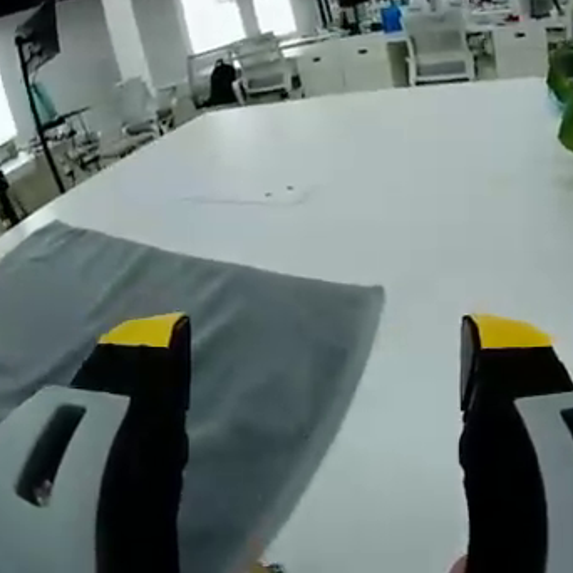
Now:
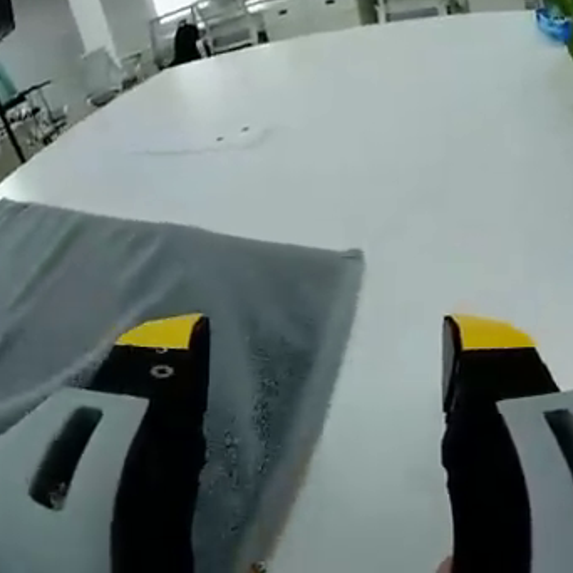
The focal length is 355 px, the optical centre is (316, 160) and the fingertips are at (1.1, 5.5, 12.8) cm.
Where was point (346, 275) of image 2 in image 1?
[369, 307]
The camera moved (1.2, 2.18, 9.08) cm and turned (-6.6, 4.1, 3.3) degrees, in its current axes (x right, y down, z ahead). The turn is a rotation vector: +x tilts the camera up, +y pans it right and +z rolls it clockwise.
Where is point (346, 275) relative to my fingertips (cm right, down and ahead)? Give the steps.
Same point in image 1: (369, 307)
Lens distortion: too large to triangulate
Depth by eye ≈ 19.8 cm
Right of the camera ≈ 1.8 cm
Down from the camera ≈ 6.7 cm
From the fingertips = (right, down, depth) − fingertips = (1.8, 6.7, 19.8) − (1.1, 5.5, 12.8) = (0.7, 1.2, 7.0) cm
Would the fingertips close on that exact spot? no
